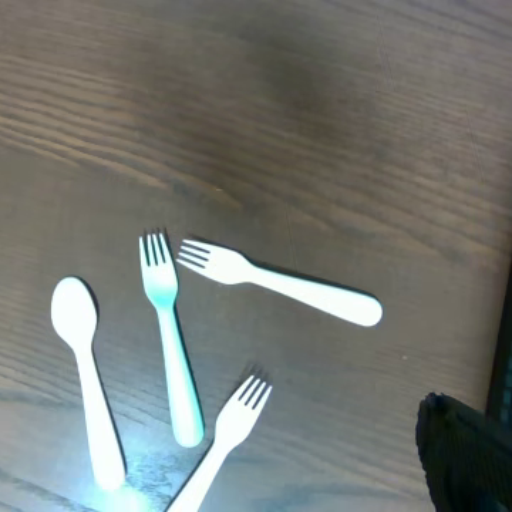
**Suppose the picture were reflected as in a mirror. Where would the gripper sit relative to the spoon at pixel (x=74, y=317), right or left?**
left

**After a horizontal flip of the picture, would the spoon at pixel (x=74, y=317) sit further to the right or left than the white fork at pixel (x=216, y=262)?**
right

